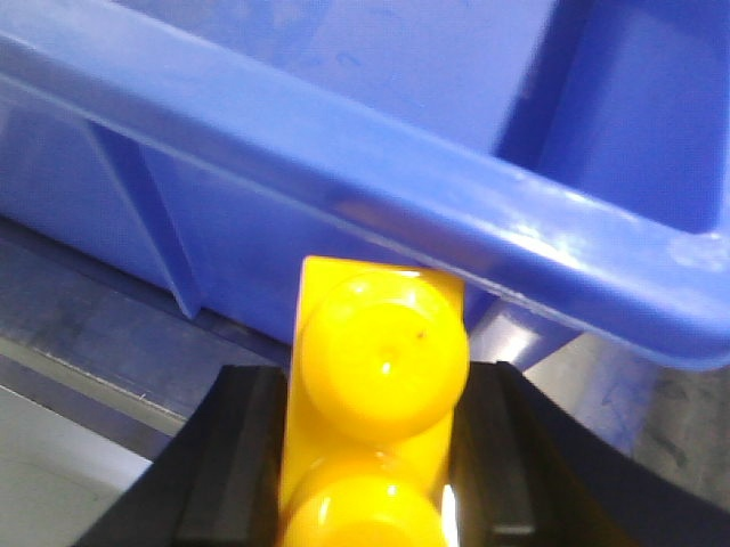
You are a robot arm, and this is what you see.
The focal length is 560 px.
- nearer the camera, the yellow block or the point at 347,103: yellow block
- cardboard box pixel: not in this picture
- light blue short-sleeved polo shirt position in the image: not visible
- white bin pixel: not in this picture
